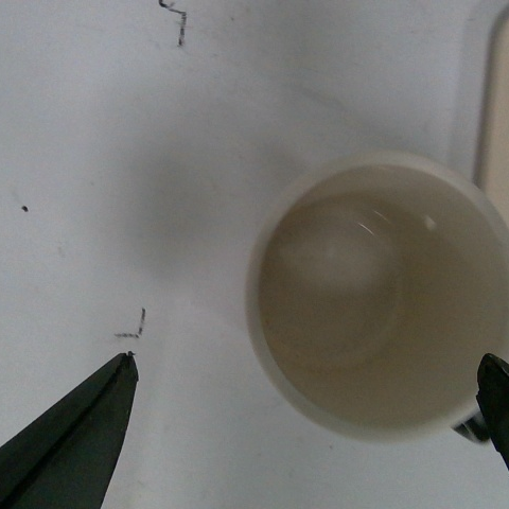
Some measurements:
- the mug range from camera (millimetres): 221
- L/R of the mug w.r.t. gripper: right
